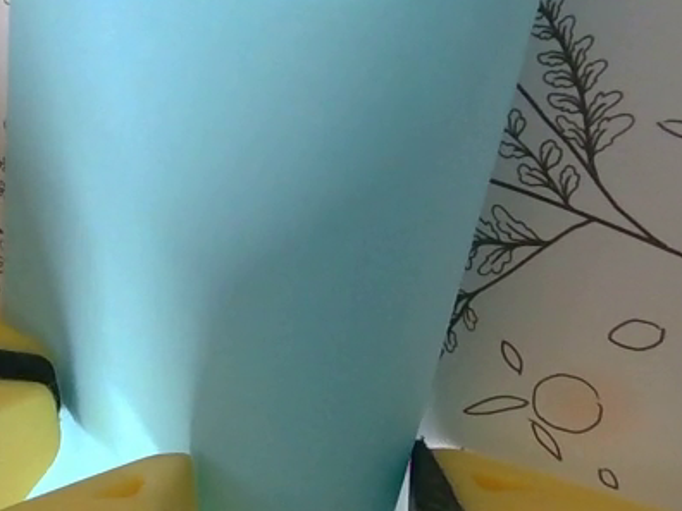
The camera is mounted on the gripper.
Along the gripper's axis, how far is the turquoise paper at x=272, y=9 ahead of the jaws in centimeters?
1.7
I'm the arm. In my wrist camera, how far is the turquoise paper at x=272, y=9 above or below where I'm pointing in centimeters? Use signs: + is down.
-6.1
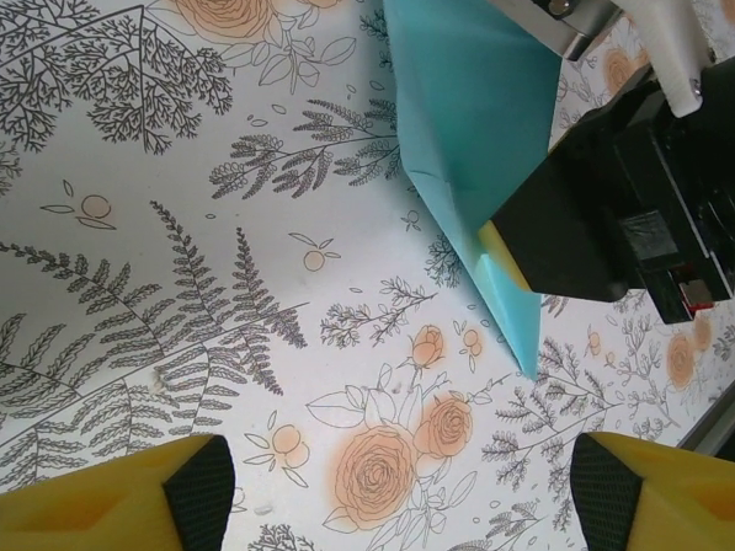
Along the gripper's axis, how far is the creased turquoise paper plane at x=477, y=81 ahead of the jaws in centimeters?
16.6
I'm the arm. In my wrist camera, how far is the creased turquoise paper plane at x=477, y=81 above or below where I'm pointing in centimeters? Count down as positive.
-5.8
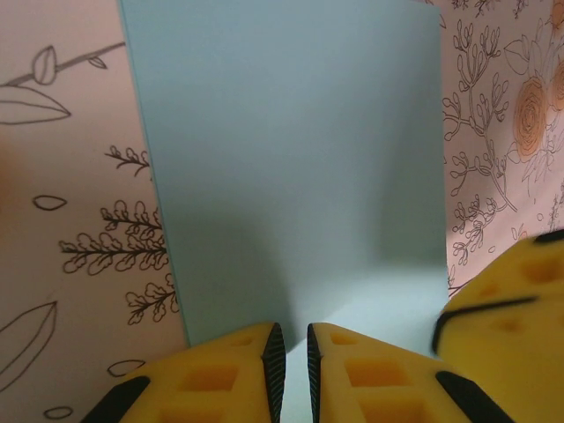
Along the gripper's axis, how far is the thin light turquoise paper sheet at x=291, y=112 ahead of the jaws in centimeters?
1.8
I'm the arm. In my wrist camera, how far is the thin light turquoise paper sheet at x=291, y=112 above or below where I'm pointing in centimeters? Use signs: + is down.
-5.7
